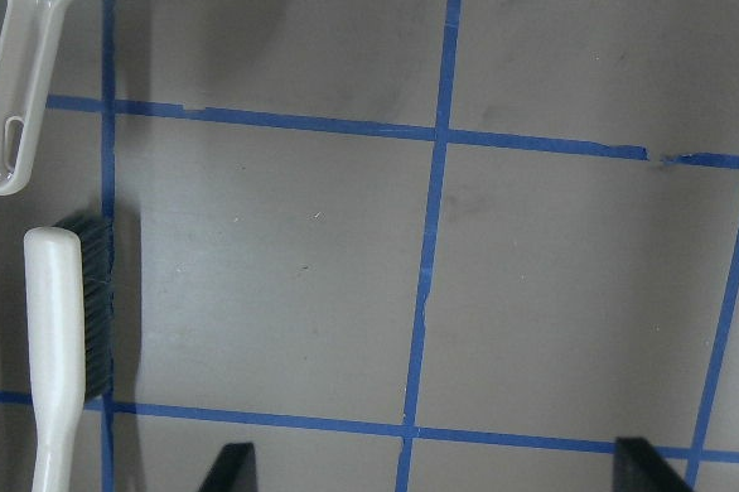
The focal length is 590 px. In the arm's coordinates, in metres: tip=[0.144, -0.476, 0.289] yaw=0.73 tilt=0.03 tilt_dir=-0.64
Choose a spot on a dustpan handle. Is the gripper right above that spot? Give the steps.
Dustpan handle: pixel (32, 24)
Going straight down, the gripper lands at: (406, 269)
Gap right in the picture ~ -0.221 m
Gap up in the picture ~ 0.167 m
Picture right, in the arm's axes = (cos(yaw), sin(yaw)) = (cos(0.73), sin(0.73)) = (0.745, 0.667)
Picture up, in the arm's axes = (-sin(yaw), cos(yaw)) = (-0.667, 0.745)
Move = gap right * picture right + gap up * picture up = -0.221 * (0.745, 0.667) + 0.167 * (-0.667, 0.745) = (-0.276, -0.023) m
Goal = tip + move = (0.144, -0.476) + (-0.276, -0.023) = (-0.132, -0.499) m
Distance to move = sqrt((-0.276)**2 + (-0.023)**2) = 0.277 m
Lined up (within 0.02 m)? 0.277 >= 0.02, so no
